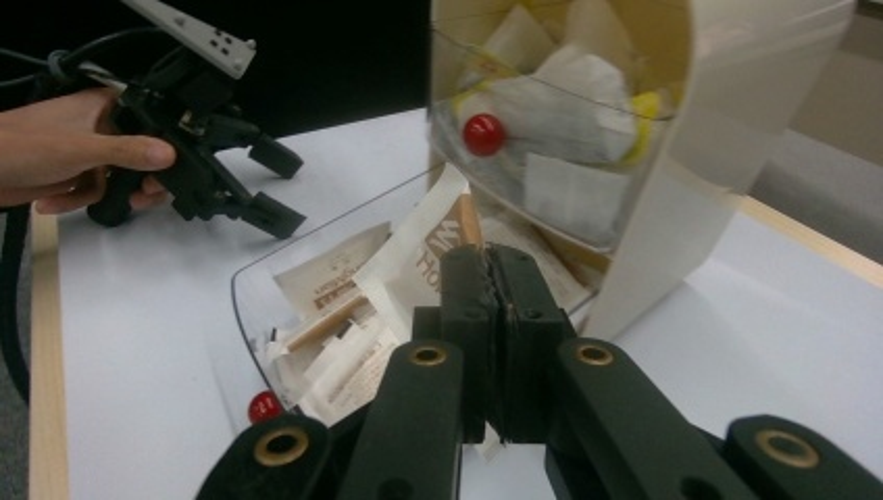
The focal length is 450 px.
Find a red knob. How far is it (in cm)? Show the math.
Location: (484, 132)
Opposite edges: (463, 134), (505, 134)
Size in pixels = 505 − 463 = 42 px
True size ≈ 1.7 cm
Depth = focal length × true size ÷ size in pixels = 450 × 1.7 ÷ 42 = 18.2 cm
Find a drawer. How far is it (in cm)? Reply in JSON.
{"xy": [244, 290], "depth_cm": 22.3}
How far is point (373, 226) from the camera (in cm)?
24.9
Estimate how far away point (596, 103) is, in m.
0.15
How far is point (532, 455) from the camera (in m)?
0.22
